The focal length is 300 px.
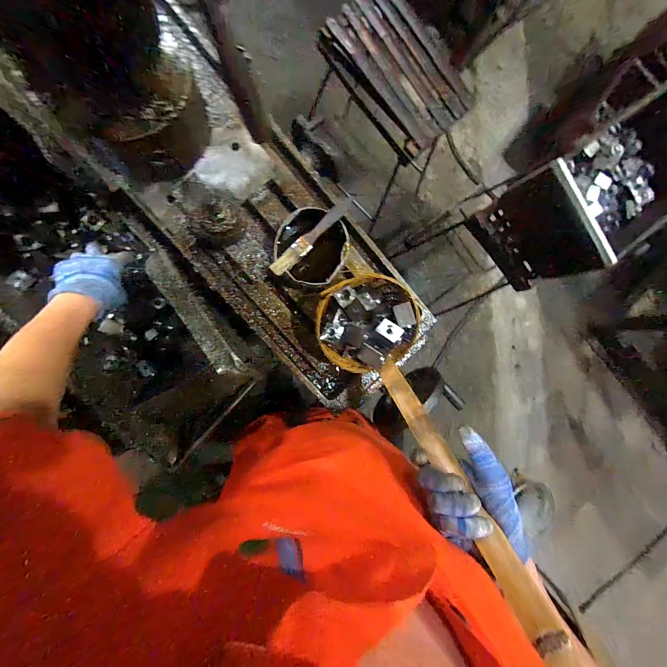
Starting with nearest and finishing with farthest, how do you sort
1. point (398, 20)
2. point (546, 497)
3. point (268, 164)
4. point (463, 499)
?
point (463, 499), point (268, 164), point (398, 20), point (546, 497)

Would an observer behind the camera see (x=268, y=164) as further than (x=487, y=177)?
No

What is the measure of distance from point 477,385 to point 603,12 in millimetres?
1827

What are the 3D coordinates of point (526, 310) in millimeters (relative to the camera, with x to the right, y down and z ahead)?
(974, -116, 1499)

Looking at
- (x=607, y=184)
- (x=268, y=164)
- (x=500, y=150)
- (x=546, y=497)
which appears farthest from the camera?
(x=500, y=150)

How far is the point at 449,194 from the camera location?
150.8 centimetres

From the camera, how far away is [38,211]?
475 millimetres

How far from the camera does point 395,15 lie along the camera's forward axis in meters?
0.81

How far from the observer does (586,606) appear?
61.62 inches

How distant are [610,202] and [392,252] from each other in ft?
2.75

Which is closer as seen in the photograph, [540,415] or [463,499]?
[463,499]

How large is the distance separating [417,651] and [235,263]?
455 mm

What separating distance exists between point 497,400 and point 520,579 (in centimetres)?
148.7

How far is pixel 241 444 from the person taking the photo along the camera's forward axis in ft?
1.53

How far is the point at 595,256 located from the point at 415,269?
33.77 inches

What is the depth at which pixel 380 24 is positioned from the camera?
2.613 feet

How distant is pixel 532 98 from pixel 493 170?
0.46 meters

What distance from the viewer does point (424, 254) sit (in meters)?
1.40

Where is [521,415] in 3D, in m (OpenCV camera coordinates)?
(0.986, 0.433, 1.555)

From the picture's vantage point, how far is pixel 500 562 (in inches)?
10.53

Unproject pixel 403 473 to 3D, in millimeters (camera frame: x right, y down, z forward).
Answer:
(84, 169, 357)

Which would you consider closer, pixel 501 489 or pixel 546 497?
pixel 501 489

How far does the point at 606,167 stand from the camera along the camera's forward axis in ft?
2.13
